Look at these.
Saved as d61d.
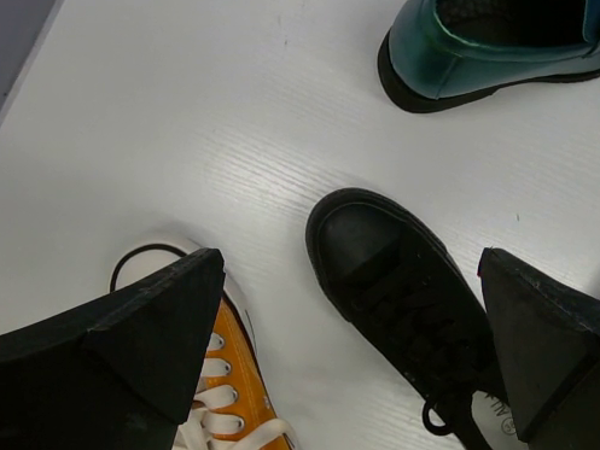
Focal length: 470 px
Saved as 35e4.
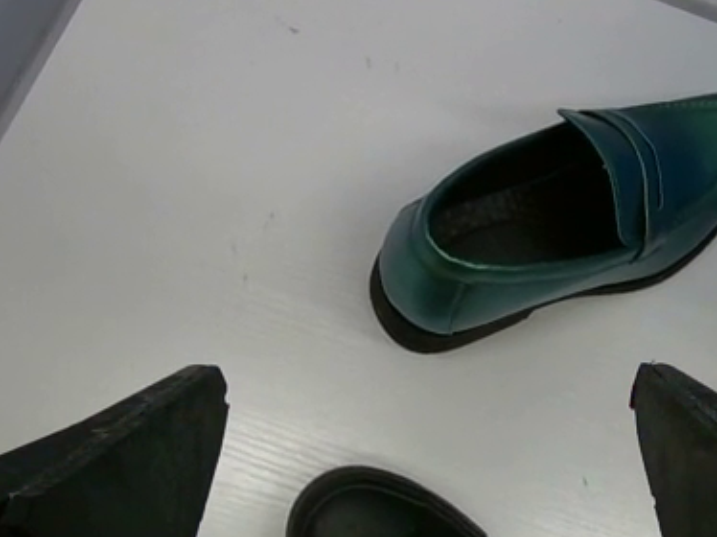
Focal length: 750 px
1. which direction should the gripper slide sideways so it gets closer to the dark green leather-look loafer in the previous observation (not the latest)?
right
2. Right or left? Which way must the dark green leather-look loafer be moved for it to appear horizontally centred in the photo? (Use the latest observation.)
left
